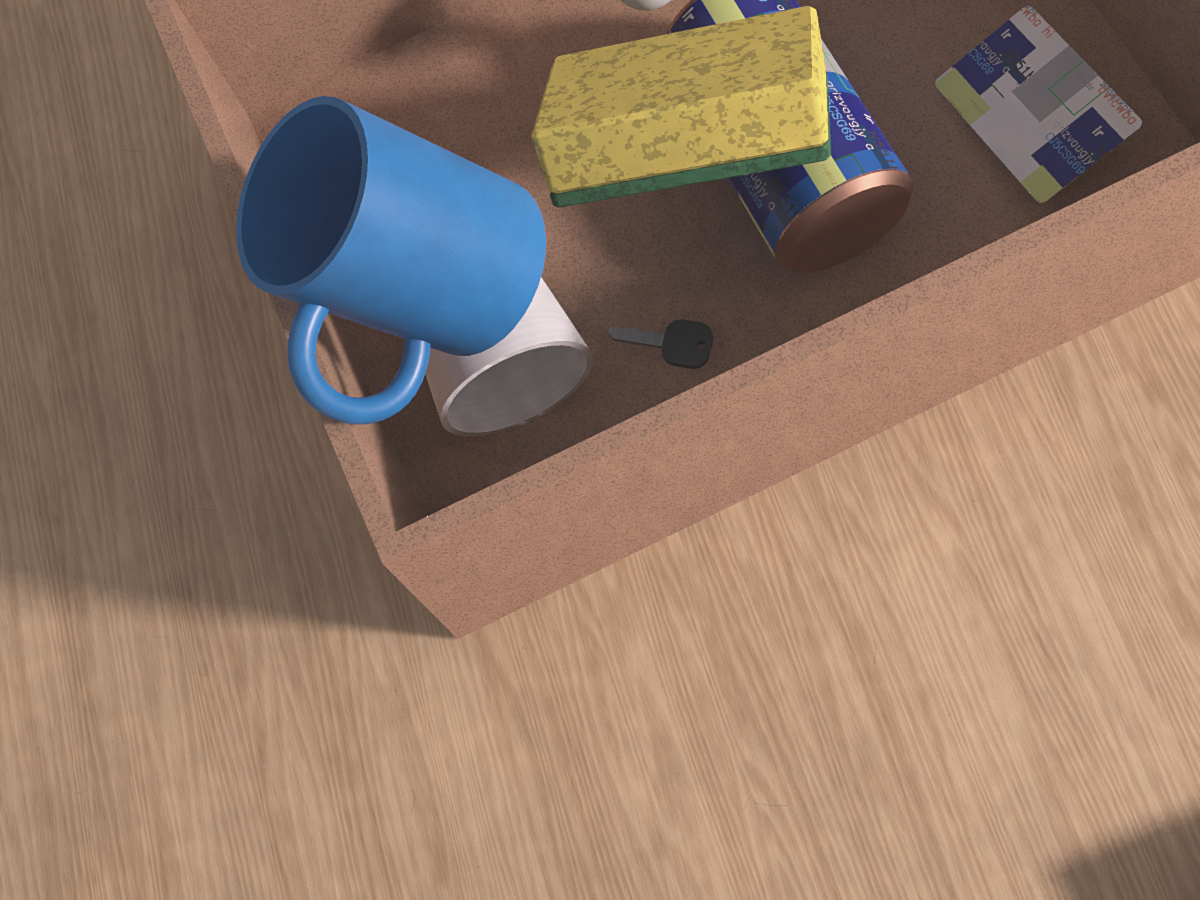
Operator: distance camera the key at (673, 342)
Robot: 25.7 in.
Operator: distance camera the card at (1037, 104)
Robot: 25.8 in.
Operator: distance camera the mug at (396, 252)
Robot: 19.6 in.
